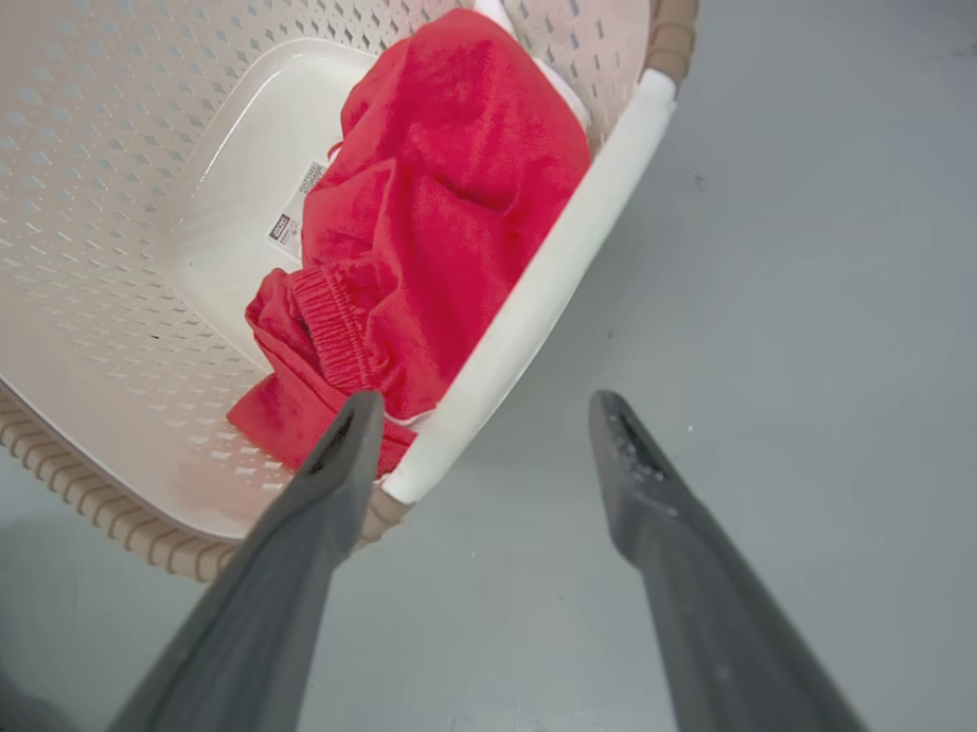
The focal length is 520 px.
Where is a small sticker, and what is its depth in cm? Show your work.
Pixel: (283, 236)
Edges: (283, 250), (308, 164)
Size in pixels = √((308 - 283)² + (250 - 164)²) = 90 px
Real size ≈ 5.5 cm
Distance from the camera = focal length · real size / size in pixels = 520 · 5.5 / 90 = 31.8 cm
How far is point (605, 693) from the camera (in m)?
0.253
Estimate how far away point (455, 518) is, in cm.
27.9
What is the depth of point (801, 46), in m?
0.265
